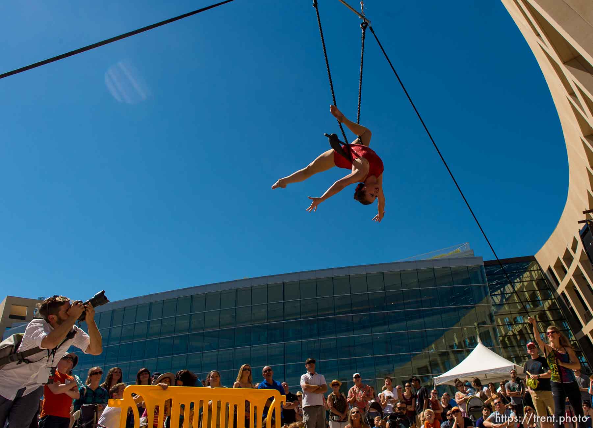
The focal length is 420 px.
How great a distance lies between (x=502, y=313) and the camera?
2697 centimetres

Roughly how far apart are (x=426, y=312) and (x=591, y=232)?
59.6 ft

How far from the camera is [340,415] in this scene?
23.8 feet

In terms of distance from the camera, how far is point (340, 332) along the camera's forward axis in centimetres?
2402

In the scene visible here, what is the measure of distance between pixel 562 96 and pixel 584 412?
7743 millimetres

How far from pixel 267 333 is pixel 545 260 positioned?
749 inches

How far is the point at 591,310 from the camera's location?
77.0 ft

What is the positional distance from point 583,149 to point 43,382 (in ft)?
49.5

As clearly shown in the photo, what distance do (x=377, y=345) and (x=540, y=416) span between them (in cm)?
1813

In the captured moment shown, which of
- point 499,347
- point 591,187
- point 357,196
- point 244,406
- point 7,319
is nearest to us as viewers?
point 244,406

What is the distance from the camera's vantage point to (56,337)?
2.98 m

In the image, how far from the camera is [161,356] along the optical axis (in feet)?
85.7

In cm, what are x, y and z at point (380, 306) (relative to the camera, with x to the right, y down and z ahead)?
(484, 531, 2442)

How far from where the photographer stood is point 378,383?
878 inches

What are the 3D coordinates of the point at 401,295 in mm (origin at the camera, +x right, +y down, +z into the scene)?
(6088, 4750, 24562)

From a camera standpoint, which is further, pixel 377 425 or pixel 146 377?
pixel 377 425

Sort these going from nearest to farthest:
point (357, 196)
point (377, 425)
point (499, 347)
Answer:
point (357, 196)
point (377, 425)
point (499, 347)

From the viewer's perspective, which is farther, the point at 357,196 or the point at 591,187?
the point at 591,187

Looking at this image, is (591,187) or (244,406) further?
(591,187)

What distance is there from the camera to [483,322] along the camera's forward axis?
76.8 feet

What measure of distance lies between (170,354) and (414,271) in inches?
616

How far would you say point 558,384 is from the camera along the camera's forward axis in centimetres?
503

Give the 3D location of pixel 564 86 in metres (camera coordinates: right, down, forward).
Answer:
(6.10, -2.90, 9.63)
